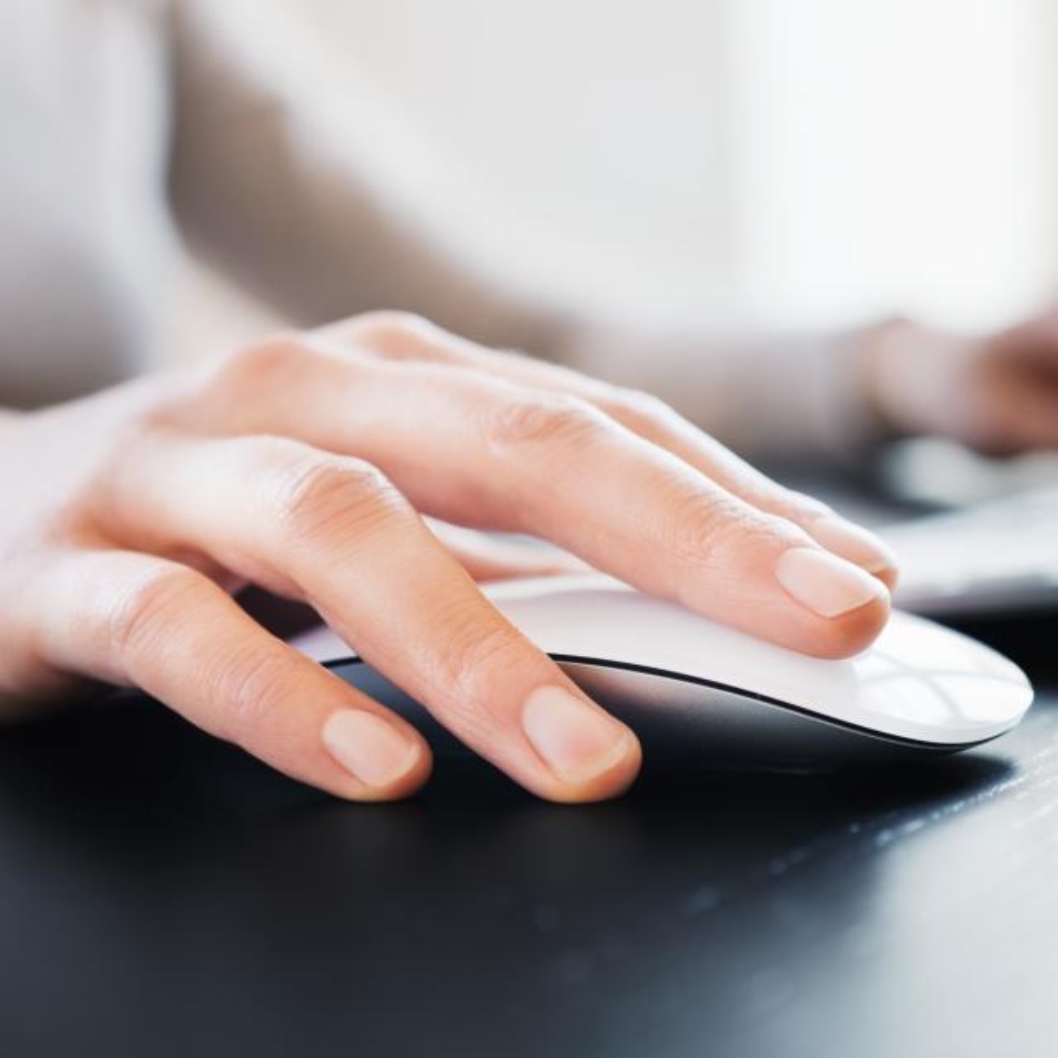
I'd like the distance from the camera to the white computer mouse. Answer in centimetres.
26.2 cm.
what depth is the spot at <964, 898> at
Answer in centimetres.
22.4 cm.
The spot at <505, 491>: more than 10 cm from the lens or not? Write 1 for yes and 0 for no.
1
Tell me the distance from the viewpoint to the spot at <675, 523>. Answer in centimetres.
28.3 cm.
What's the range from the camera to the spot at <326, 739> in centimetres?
26.4 cm.
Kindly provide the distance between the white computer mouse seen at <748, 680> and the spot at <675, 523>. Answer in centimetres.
3.0 cm.
